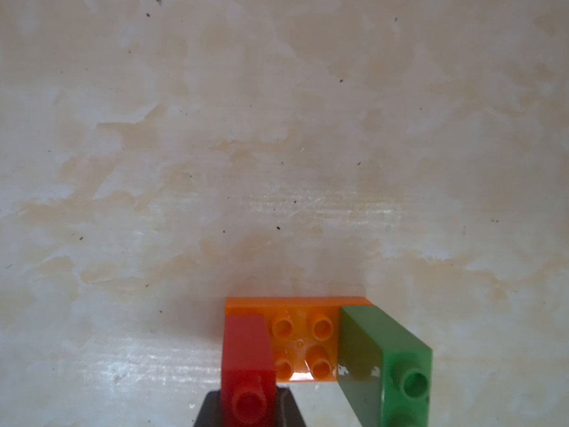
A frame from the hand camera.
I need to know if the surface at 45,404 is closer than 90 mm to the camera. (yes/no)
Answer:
no
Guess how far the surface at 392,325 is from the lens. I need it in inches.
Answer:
4.6 in
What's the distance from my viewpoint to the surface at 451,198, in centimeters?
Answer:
15.5 cm
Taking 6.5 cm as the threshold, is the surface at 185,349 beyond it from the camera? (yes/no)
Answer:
yes
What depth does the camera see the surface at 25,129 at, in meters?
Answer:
0.119 m
